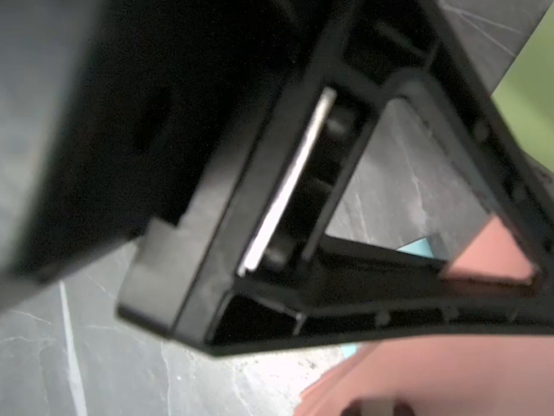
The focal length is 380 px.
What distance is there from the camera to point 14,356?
25.1 cm

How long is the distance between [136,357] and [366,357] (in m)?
0.177

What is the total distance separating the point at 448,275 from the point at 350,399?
0.037 metres

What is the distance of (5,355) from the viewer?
0.829 ft

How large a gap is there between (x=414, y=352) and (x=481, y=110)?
5.3 cm

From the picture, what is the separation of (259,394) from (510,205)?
0.585ft

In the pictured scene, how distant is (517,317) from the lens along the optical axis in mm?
69

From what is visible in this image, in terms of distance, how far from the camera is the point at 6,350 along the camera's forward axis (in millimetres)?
252

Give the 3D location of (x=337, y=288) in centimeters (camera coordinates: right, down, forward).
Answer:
(1.2, 1.4, 7.0)

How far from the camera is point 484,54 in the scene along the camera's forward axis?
0.178 meters

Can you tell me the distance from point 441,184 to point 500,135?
133mm

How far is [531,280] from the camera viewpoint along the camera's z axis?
0.071m

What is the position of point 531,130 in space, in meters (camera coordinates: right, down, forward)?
(0.128, -0.037, 0.169)

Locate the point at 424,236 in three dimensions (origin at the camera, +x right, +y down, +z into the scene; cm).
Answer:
(7.6, 1.4, 18.4)

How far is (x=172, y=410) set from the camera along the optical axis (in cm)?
22.1

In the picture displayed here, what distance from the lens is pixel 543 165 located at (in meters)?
0.167

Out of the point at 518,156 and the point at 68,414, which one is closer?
the point at 518,156

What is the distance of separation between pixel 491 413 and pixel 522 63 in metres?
0.164

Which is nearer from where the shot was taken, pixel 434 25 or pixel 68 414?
pixel 434 25

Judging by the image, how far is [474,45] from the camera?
180 millimetres
